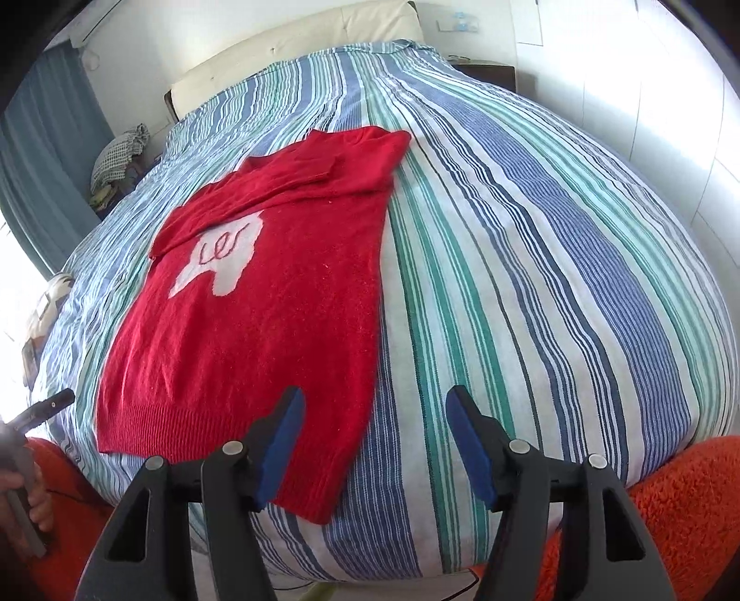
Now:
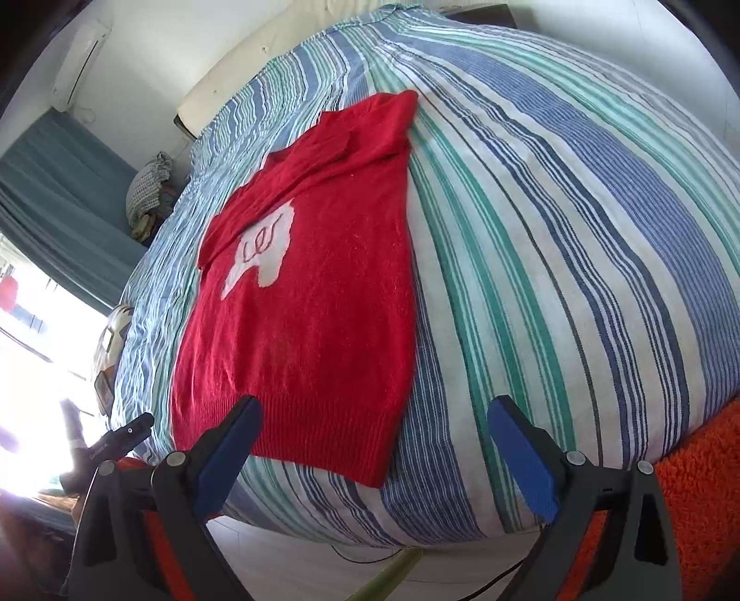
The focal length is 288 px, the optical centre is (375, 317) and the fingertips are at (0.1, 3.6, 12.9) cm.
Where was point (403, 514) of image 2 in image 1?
[344, 551]
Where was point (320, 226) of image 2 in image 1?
[288, 246]
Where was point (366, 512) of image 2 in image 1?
[303, 546]
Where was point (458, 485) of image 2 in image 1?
[404, 527]
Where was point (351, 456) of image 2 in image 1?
[297, 490]
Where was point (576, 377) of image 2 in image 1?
[528, 433]
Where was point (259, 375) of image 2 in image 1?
[201, 389]
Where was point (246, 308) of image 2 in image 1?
[195, 314]
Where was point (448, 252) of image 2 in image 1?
[417, 302]
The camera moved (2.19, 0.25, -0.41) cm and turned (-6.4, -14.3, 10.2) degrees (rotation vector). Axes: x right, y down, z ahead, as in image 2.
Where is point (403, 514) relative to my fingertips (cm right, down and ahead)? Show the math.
In image 1: (344, 551)
Lens distortion: too large to triangulate
Estimated depth: about 14.3 cm
Right of the camera: about 1.7 cm
Down from the camera: about 11.9 cm
From the fingertips = (right, down, depth) - fingertips = (1.7, 11.9, 14.3) - (0.1, 3.6, 12.9) = (1.6, 8.3, 1.4) cm
Between the fingers? no
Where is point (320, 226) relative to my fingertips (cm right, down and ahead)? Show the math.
In image 1: (288, 246)
Lens distortion: too large to triangulate
Estimated depth: about 25.3 cm
Right of the camera: about -5.1 cm
Down from the camera: about -8.4 cm
From the fingertips = (right, down, depth) - fingertips = (-5.1, -8.4, 25.3) - (0.1, 3.6, 12.9) = (-5.2, -12.0, 12.4) cm
Between the fingers? no
